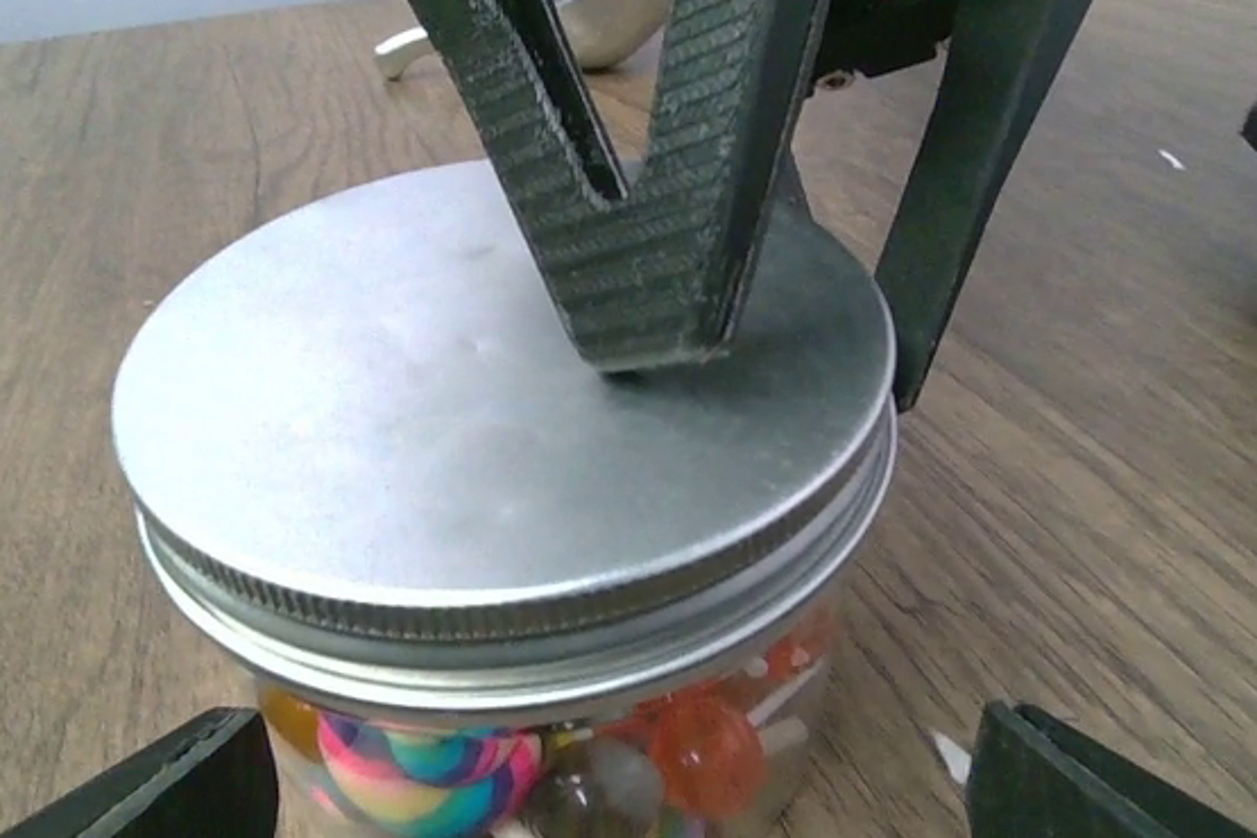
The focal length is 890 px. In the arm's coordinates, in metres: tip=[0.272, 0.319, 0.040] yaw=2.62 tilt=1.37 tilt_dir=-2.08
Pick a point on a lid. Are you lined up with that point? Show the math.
Lid: pixel (406, 506)
Going straight down, the gripper lands at: (619, 758)
Offset right in the image ~ -0.017 m
Offset up in the image ~ -0.001 m
Image right, in the arm's axes = (cos(yaw), sin(yaw)) = (cos(2.62), sin(2.62)) = (-0.867, 0.498)
Image up, in the arm's axes = (-sin(yaw), cos(yaw)) = (-0.498, -0.867)
Move = offset right * image right + offset up * image up = -0.017 * (-0.867, 0.498) + (-0.001) * (-0.498, -0.867) = (0.015, -0.008) m
New position = tip + move = (0.272, 0.319) + (0.015, -0.008) = (0.287, 0.311) m
Distance to move = sqrt(0.015**2 + (-0.008)**2) = 0.017 m
Lined up (within 0.02 m)? 0.017 < 0.02, so yes
